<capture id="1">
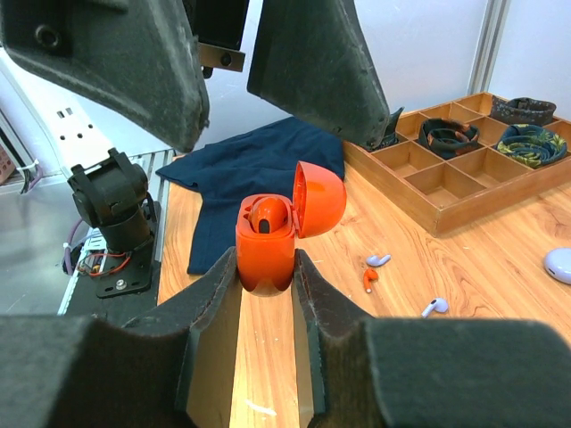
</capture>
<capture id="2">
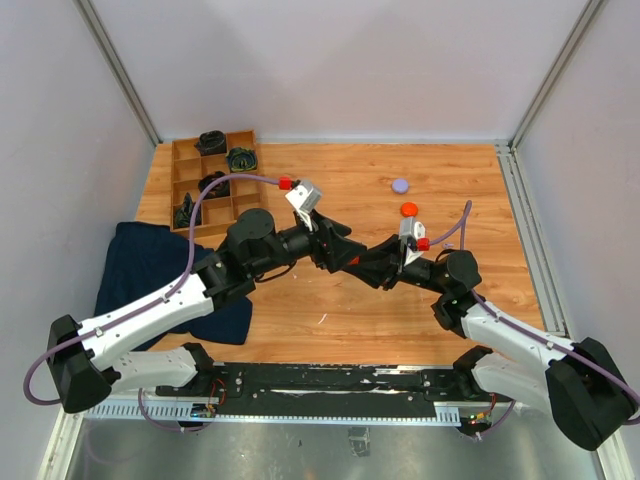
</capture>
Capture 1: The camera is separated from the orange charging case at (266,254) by 0.111 meters.
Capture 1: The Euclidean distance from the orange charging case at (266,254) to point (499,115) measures 0.665 meters.
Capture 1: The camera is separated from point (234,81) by 0.716 meters.
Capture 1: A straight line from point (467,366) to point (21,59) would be 0.126 meters long.
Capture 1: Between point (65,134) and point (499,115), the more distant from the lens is point (499,115).
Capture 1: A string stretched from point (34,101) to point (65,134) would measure 0.045 meters.
